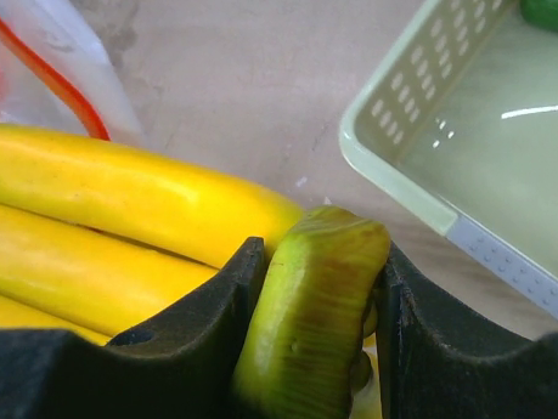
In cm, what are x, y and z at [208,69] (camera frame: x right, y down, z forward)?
(-4.8, -9.7, 33.4)

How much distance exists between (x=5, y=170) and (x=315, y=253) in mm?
132

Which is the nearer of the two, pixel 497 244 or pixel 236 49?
pixel 497 244

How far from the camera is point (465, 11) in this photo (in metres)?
0.22

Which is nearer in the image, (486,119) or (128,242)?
(128,242)

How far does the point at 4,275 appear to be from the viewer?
17.4cm

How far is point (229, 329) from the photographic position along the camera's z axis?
8.3cm

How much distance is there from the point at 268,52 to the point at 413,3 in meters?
0.10

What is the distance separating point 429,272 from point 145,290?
0.16 meters

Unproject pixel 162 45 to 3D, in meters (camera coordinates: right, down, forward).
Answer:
(-0.084, -0.119, 0.352)

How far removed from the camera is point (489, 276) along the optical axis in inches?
9.81

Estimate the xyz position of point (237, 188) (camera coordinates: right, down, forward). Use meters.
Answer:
(-0.014, -0.007, 0.171)

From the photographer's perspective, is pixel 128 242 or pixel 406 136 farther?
pixel 406 136

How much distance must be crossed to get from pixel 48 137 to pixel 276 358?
13.5 centimetres

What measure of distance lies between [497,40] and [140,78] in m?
0.24

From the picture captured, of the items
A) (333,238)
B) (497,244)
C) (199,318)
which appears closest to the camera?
(199,318)

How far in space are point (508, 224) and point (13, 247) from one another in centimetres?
22.8

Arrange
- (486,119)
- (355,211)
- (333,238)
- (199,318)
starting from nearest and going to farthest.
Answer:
1. (199,318)
2. (333,238)
3. (486,119)
4. (355,211)

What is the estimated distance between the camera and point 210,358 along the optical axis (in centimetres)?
7.1

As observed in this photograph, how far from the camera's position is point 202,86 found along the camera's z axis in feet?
1.10

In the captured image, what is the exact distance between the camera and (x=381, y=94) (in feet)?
0.67

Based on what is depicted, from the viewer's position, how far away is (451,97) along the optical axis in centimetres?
26.4

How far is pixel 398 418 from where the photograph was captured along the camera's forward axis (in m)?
0.10
